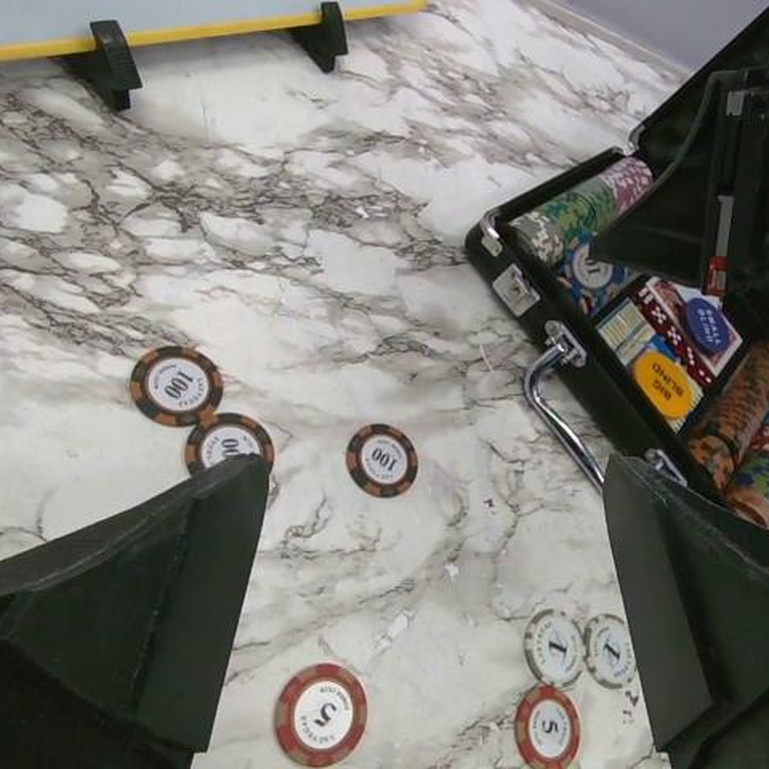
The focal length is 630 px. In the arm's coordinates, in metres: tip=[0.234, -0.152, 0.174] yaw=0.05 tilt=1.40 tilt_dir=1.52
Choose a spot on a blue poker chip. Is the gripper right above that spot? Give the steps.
Blue poker chip: pixel (707, 324)
Spot straight below the gripper: (255, 591)
Gap right in the picture ~ 0.301 m
Gap up in the picture ~ 0.221 m
Picture right, in the arm's axes = (cos(yaw), sin(yaw)) = (cos(0.05), sin(0.05)) = (0.999, 0.050)
Picture up, in the arm's axes = (-sin(yaw), cos(yaw)) = (-0.050, 0.999)
Move = gap right * picture right + gap up * picture up = 0.301 * (0.999, 0.050) + 0.221 * (-0.050, 0.999) = (0.290, 0.236) m
New position = tip + move = (0.234, -0.152) + (0.290, 0.236) = (0.524, 0.084) m
Distance to move = sqrt(0.290**2 + 0.236**2) = 0.374 m
Lined up (within 0.02 m)? 0.374 >= 0.02, so no
